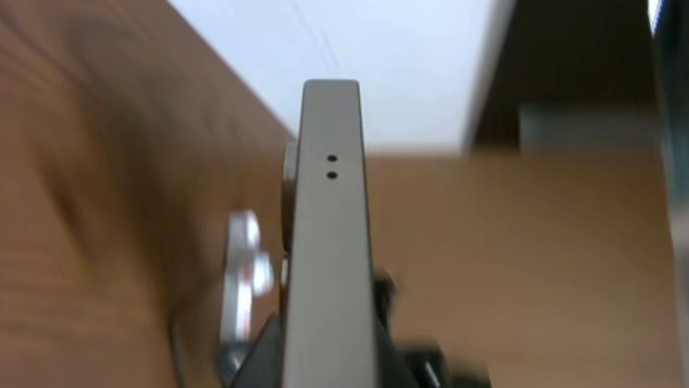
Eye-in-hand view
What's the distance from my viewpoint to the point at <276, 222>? About 937 mm.
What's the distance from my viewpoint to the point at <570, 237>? About 994 mm.
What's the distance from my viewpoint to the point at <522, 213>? About 1026 mm.
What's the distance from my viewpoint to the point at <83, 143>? About 399 mm.
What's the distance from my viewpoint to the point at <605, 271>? About 967 mm.
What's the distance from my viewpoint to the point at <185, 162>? About 576 mm.
